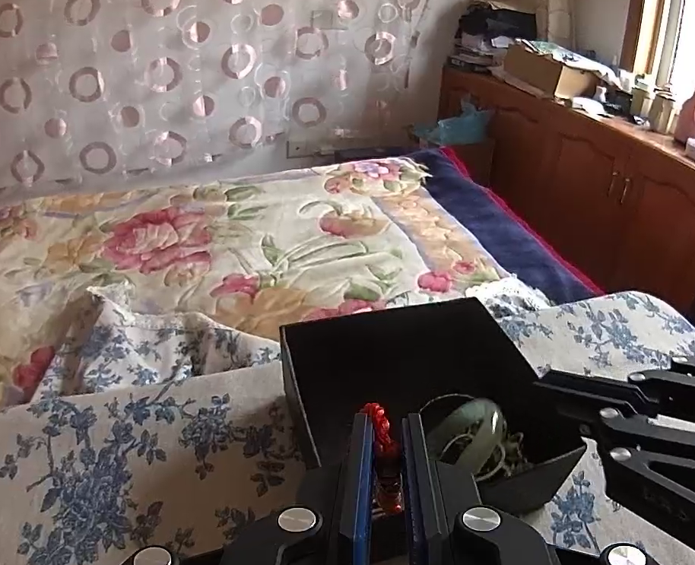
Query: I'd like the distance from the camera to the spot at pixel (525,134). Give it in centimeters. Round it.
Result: About 167 cm from the camera.
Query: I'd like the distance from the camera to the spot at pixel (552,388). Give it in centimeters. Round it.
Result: About 19 cm from the camera.
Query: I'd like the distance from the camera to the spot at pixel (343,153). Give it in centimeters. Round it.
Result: About 210 cm from the camera.
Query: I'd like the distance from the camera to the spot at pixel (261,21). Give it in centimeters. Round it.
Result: About 170 cm from the camera.
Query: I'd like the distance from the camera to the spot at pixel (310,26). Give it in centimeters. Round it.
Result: About 177 cm from the camera.
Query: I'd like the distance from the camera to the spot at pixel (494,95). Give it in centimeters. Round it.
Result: About 179 cm from the camera.
